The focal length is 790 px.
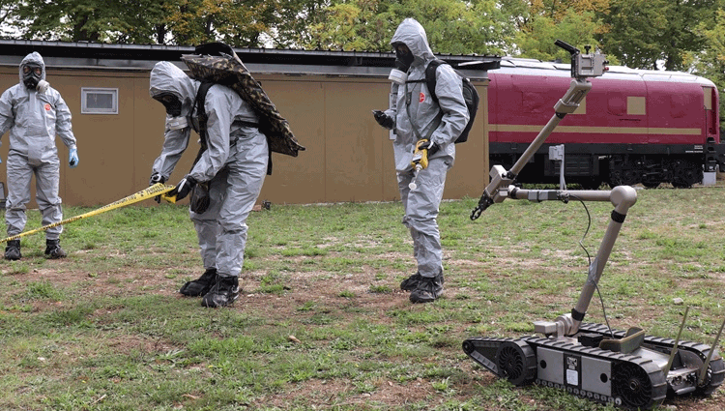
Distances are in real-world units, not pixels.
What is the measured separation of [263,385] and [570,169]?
17.3 metres

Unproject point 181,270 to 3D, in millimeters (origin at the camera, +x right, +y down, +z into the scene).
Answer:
(-1711, 612, 7492)

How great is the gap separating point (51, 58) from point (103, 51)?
0.91m

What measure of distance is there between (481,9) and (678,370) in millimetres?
23490

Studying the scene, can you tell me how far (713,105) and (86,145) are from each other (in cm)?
1732

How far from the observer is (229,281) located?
19.0 feet

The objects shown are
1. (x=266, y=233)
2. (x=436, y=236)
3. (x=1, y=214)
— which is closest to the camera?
(x=436, y=236)

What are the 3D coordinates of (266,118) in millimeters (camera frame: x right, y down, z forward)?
(-732, -662, 6039)

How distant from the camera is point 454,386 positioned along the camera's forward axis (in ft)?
12.5

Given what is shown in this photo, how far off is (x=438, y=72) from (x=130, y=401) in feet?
11.7

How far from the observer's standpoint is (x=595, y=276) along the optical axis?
3568mm

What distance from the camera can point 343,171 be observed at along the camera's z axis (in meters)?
15.4

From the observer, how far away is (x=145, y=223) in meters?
11.5

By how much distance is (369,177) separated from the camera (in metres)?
15.5

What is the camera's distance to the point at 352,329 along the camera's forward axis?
16.4 feet

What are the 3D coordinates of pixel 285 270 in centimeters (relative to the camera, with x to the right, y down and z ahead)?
(-73, 62, 757)

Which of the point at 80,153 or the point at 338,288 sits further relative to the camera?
the point at 80,153

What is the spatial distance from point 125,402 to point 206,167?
2.28m

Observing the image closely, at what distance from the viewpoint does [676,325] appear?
4941mm

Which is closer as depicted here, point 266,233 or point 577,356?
point 577,356

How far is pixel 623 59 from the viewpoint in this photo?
35219mm

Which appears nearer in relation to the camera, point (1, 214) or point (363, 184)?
point (1, 214)

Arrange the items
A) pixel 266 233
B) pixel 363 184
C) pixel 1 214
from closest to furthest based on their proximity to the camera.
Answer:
pixel 266 233, pixel 1 214, pixel 363 184
